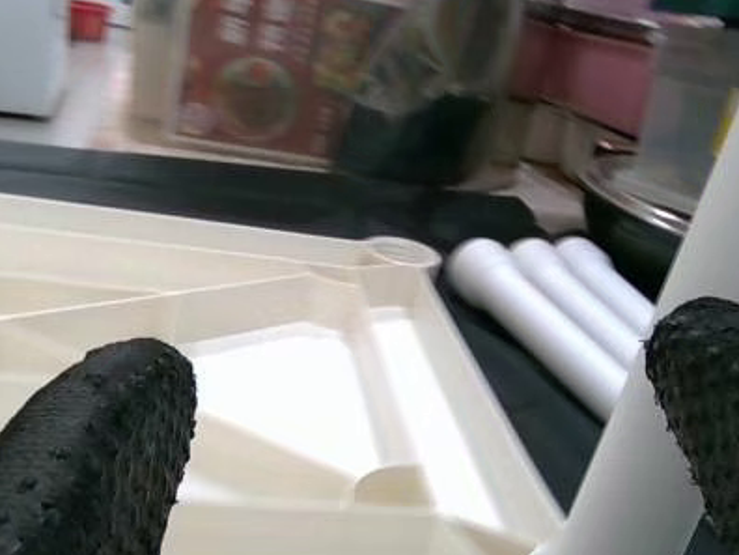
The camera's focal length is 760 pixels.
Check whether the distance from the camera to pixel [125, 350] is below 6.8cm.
no
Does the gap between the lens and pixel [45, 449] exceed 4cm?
yes
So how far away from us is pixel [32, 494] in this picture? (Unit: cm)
It's about 6.3cm away.
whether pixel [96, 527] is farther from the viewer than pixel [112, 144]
no
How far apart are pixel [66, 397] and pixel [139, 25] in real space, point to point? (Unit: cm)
About 79.8cm.
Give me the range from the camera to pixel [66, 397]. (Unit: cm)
About 7.8cm from the camera.
